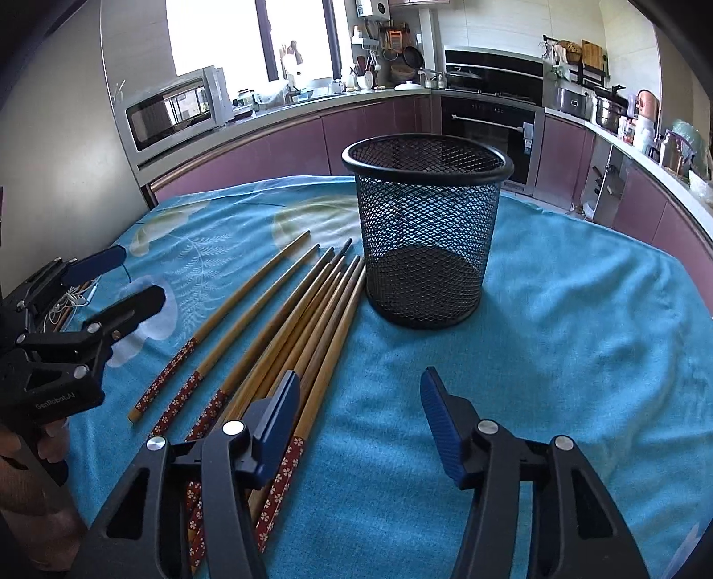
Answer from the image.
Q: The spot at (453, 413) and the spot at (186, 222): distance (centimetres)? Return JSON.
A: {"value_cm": 41.1}
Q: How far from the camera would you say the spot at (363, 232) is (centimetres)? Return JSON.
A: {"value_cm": 15.4}
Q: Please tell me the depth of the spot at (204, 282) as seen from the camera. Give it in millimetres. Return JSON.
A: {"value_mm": 227}
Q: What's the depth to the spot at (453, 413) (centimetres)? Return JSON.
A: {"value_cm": 8.2}
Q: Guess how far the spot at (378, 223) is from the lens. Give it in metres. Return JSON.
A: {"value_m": 0.131}
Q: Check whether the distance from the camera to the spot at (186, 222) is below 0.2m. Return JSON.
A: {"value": false}
